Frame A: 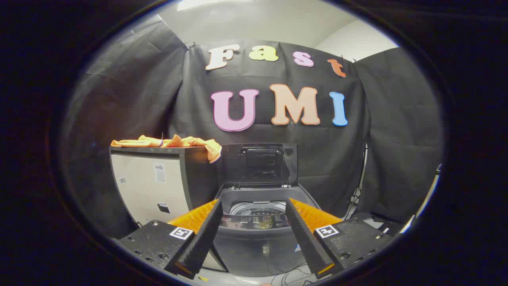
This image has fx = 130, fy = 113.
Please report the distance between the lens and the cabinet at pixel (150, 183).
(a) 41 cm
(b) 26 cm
(b)

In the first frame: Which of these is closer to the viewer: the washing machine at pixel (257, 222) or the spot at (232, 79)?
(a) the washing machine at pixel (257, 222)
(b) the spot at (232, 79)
(a)

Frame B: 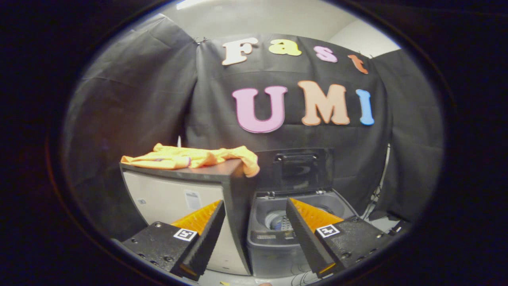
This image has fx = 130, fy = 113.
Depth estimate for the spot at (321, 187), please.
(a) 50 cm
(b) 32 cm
(a)

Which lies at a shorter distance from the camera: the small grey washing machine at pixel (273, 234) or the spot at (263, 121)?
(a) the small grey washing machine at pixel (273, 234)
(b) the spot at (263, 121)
(a)

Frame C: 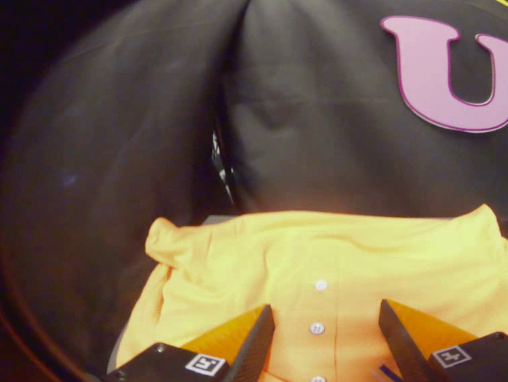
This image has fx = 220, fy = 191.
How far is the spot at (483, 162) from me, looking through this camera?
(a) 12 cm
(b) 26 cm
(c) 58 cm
(b)

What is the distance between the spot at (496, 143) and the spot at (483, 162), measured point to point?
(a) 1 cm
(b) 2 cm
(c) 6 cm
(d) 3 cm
(c)

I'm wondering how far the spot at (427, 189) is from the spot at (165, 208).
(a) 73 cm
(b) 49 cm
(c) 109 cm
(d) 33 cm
(b)

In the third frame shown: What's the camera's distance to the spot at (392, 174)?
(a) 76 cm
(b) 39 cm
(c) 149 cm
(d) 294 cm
(b)

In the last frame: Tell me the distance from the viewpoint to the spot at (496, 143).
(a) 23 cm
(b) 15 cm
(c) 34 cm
(a)

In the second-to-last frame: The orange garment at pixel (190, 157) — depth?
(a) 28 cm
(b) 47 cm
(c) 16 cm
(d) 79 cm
(a)

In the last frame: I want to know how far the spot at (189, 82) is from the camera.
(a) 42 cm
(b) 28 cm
(b)

